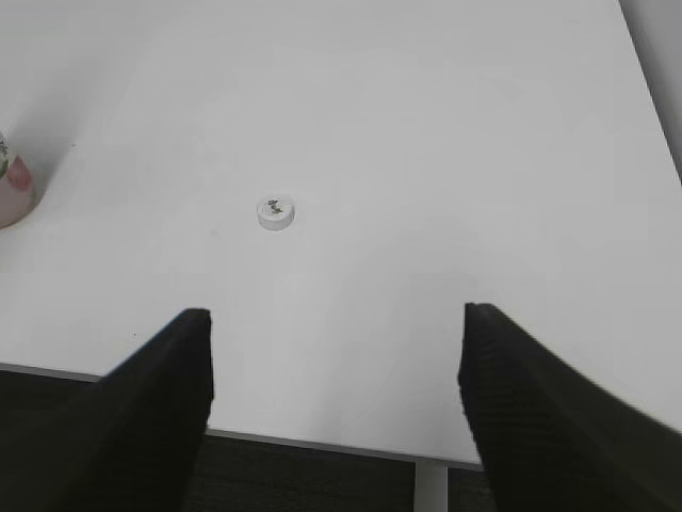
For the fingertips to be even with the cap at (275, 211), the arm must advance 30.1cm.
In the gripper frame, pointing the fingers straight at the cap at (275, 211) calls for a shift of 4.6cm left and 8.6cm down.
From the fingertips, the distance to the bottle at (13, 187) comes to 39.2cm.
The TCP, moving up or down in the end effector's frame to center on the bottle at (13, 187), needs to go 6.2cm down.
